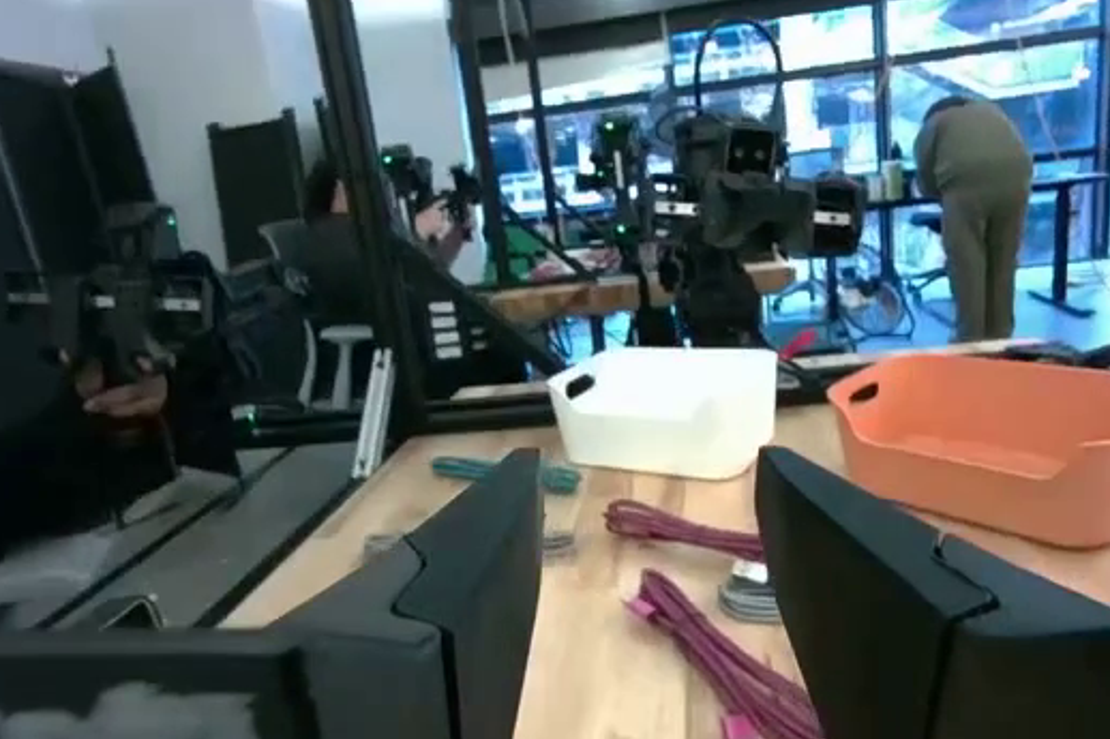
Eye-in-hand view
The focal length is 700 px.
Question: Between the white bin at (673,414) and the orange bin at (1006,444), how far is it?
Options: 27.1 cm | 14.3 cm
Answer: 27.1 cm

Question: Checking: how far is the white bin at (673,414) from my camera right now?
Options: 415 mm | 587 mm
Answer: 587 mm

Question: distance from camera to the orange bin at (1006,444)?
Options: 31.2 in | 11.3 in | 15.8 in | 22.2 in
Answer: 22.2 in

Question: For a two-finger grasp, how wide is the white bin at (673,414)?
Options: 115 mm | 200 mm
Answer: 200 mm

